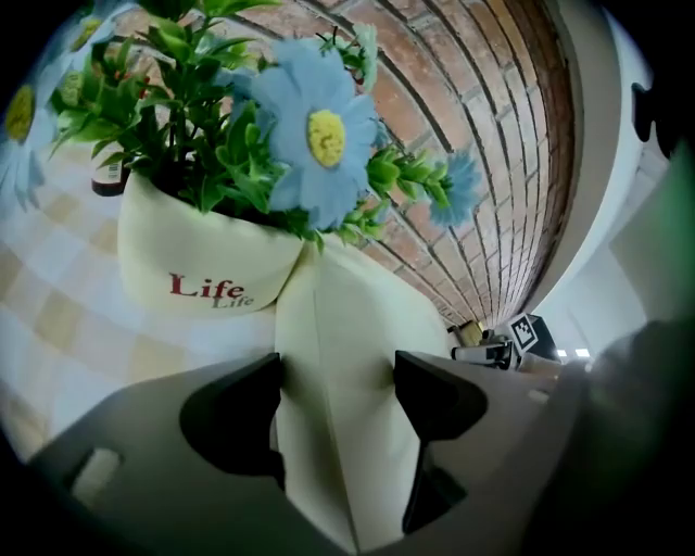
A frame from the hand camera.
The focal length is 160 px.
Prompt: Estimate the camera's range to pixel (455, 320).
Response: 79.4 cm.

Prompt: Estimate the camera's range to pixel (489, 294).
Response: 65.0 cm.

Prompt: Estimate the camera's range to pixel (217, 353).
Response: 8.5 cm.

